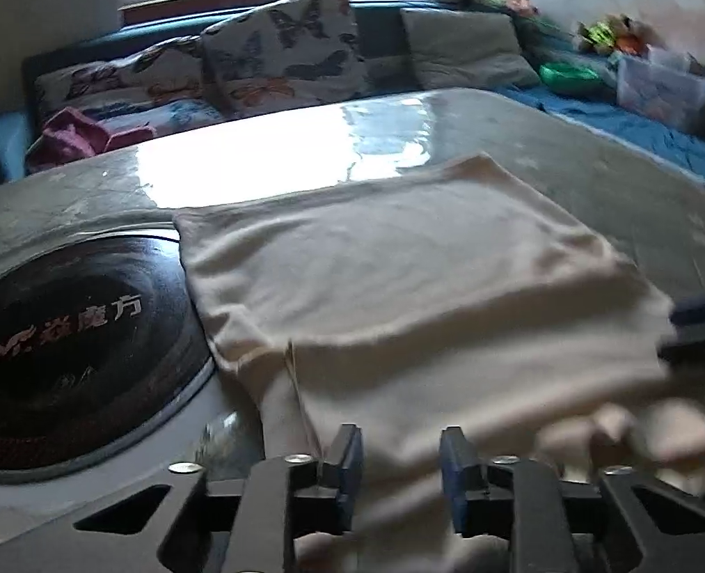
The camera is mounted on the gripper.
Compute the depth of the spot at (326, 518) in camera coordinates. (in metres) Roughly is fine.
About 0.10 m.

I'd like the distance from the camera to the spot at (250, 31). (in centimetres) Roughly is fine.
Roughly 171 cm.

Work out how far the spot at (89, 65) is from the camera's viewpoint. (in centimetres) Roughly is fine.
That's 150 cm.

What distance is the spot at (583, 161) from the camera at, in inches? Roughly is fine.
Roughly 20 in.

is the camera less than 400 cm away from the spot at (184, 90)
Yes

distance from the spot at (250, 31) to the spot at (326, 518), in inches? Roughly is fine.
Roughly 76 in.

